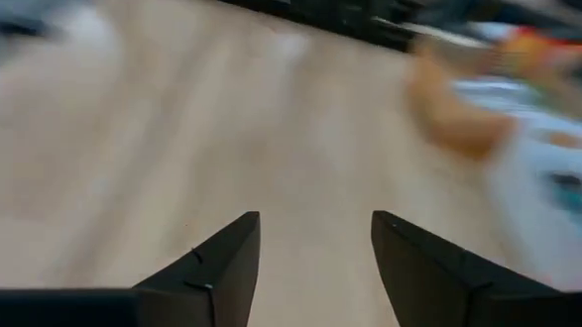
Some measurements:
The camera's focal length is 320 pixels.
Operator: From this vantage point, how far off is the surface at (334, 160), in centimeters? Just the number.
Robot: 33.7
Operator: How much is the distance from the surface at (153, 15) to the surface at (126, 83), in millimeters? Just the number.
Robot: 173
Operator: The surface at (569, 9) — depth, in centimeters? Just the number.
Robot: 188.0
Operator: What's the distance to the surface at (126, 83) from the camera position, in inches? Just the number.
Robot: 13.0
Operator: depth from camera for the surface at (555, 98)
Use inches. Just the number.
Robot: 19.9
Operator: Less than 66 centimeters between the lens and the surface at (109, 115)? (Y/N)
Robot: Y
